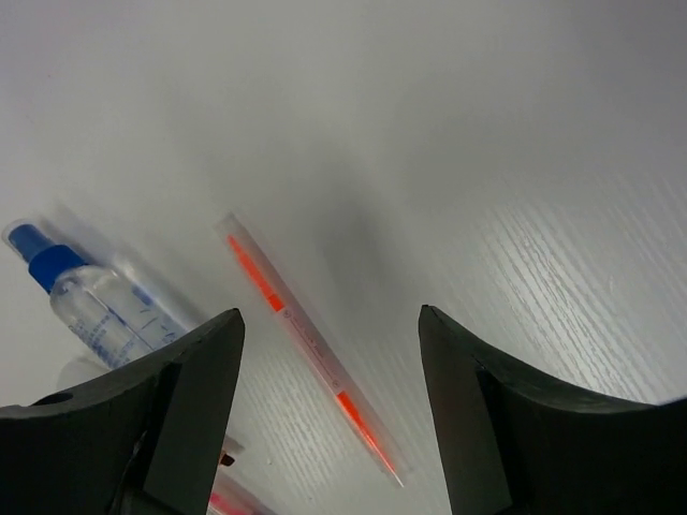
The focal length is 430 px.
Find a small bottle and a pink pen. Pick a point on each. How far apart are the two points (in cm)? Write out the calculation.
Small bottle: at (98, 306), depth: about 20.9 cm
Pink pen: at (306, 343), depth: about 20.6 cm
Offset in the image plane: about 10.5 cm
Depth offset = 20.9 - 20.6 = 0.3 cm
Total distance = sqrt(offset in the image plane^2 + depth offset^2) = sqrt(10.5^2 + 0.3^2) = 10.5 cm
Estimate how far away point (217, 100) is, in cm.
21.0
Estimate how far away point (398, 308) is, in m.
0.197
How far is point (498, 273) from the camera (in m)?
0.188
